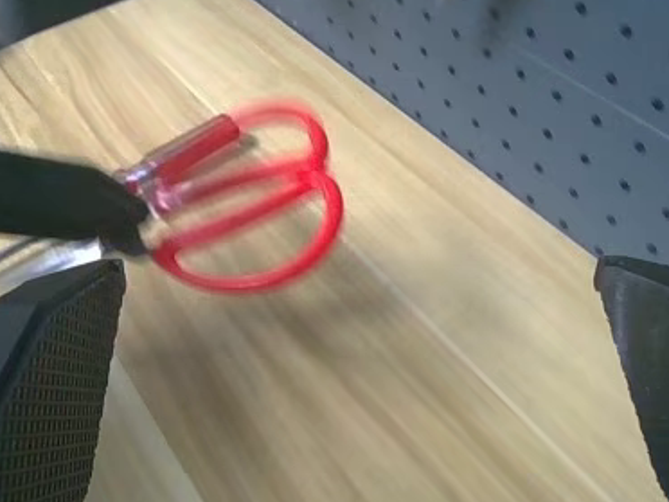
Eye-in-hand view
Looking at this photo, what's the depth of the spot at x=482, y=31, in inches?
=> 15.2 in.
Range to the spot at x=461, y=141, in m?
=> 0.454 m.
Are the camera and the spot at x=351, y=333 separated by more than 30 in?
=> Nope.
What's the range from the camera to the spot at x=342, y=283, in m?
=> 0.402 m.
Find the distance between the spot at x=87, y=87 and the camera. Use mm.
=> 535 mm.
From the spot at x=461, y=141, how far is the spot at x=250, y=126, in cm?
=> 14.4 cm.
